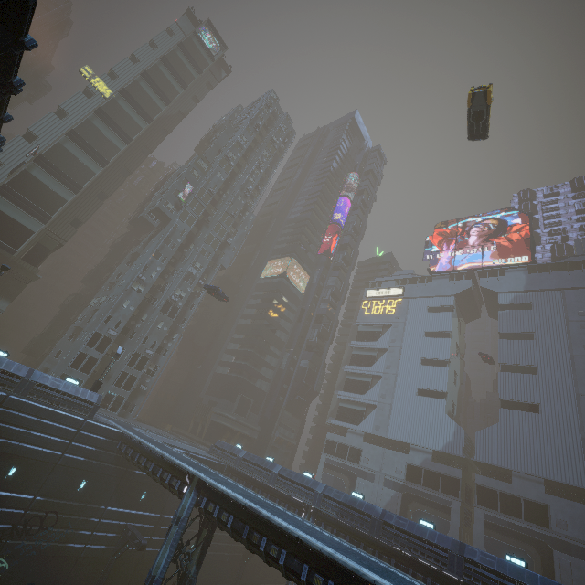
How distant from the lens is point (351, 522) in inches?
1016

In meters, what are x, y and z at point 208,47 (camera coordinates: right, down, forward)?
(-17.13, -50.27, 59.91)

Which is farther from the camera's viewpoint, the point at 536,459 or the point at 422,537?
the point at 536,459

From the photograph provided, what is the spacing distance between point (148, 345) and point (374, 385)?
43.1 metres

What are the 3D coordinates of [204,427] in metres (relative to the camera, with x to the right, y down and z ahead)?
(-16.75, 25.60, 55.53)

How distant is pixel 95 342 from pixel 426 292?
62288 mm

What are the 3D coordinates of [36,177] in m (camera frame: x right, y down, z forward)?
(-33.06, -14.79, 37.72)

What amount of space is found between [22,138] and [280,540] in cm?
5410

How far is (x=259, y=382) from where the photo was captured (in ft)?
204

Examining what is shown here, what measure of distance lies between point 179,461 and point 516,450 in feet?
151

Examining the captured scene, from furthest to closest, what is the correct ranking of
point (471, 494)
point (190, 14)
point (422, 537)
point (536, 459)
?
point (190, 14) > point (471, 494) > point (536, 459) > point (422, 537)

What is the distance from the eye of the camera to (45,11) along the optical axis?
227 ft

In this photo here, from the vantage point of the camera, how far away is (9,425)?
22.4 m

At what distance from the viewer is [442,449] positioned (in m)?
46.7

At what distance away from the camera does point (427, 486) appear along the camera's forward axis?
148ft

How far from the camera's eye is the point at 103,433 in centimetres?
2691

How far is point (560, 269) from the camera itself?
53719mm

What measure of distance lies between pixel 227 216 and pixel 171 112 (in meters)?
21.9

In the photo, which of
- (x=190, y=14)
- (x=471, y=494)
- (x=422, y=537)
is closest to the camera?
(x=422, y=537)

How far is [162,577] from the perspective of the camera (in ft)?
56.2

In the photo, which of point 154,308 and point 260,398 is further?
point 260,398

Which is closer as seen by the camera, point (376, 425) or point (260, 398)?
point (376, 425)

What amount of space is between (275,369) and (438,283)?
4096 cm
